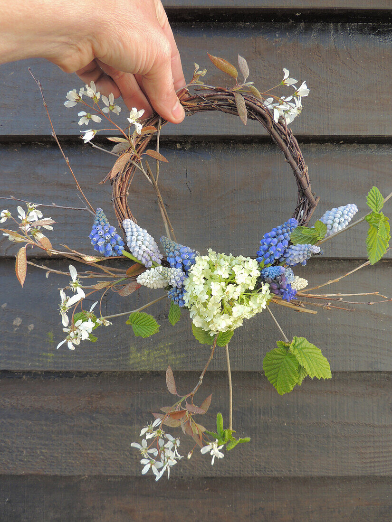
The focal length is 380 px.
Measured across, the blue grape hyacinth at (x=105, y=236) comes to 22 mm.
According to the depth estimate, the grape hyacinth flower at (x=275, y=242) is 302 mm from the camera.
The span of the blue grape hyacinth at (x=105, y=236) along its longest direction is 39 mm.
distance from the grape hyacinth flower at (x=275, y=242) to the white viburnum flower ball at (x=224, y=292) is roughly 59 mm
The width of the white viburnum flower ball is 63 mm.
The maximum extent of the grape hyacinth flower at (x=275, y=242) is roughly 45 mm.
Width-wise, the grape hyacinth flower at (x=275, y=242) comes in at 21 mm.
